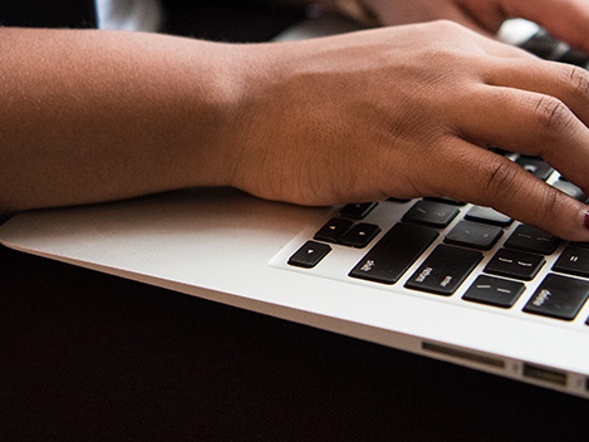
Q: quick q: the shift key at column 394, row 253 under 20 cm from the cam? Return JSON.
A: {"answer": false}
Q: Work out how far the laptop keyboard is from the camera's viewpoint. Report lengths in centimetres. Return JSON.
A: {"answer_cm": 46.8}
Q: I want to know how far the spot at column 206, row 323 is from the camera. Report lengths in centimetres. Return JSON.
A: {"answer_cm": 50.7}
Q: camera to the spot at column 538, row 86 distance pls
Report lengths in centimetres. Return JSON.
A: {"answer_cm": 49.6}
